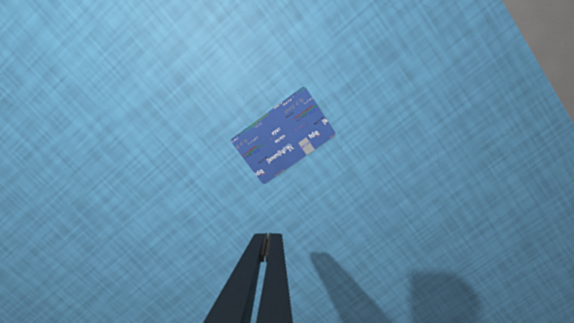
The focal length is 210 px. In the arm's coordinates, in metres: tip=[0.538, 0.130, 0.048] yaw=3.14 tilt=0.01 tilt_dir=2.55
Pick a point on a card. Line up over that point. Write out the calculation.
Card: at (283, 135)
Where the gripper would land: (275, 192)
Gap right in the picture: about 0.009 m
Gap up in the picture: about 0.055 m
Picture right, in the arm's axes = (cos(yaw), sin(yaw)) = (cos(3.14), sin(3.14)) = (-1.000, 0.002)
Picture up, in the arm's axes = (-sin(yaw), cos(yaw)) = (-0.002, -1.000)
Move = gap right * picture right + gap up * picture up = 0.009 * (-1.000, 0.002) + 0.055 * (-0.002, -1.000) = (-0.009, -0.055) m
Target = tip + move = (0.538, 0.130) + (-0.009, -0.055) = (0.529, 0.075) m
Distance to move = sqrt((-0.009)^2 + (-0.055)^2) = 0.056 m
Already lined up (within 0.02 m)? 0.056 >= 0.02, so no
